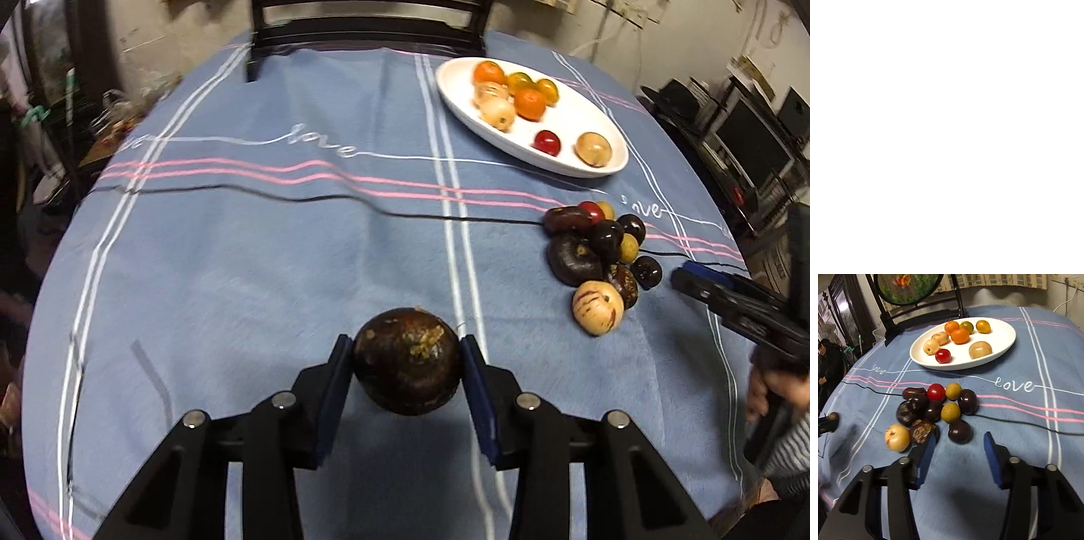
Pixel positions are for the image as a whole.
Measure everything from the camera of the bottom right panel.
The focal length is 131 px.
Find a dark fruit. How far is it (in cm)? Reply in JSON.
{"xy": [960, 431], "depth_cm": 15.1}
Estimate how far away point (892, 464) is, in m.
0.067
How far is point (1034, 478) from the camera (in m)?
0.060
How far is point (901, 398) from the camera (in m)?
0.241
